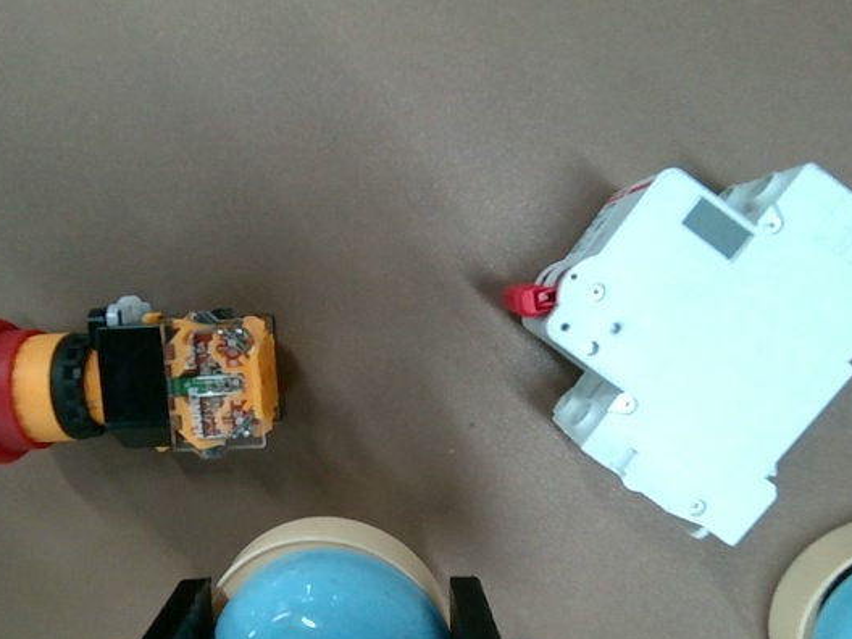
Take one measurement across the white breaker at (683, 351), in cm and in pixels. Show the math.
Real size ≈ 7.6 cm
Opposite edges: (602, 461), (821, 168)
Size in pixels = √((821 − 602)² + (461 − 168)²) = 366 px
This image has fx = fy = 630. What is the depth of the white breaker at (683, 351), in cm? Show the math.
Depth = focal length × real size ÷ size in pixels = 630 × 7.6 ÷ 366 = 13.1 cm
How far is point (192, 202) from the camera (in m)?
0.173
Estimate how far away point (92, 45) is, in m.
0.169
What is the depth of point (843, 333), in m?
0.133
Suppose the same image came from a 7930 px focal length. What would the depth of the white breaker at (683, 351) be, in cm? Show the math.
Depth = focal length × real size ÷ size in pixels = 7930 × 7.6 ÷ 366 = 164.7 cm
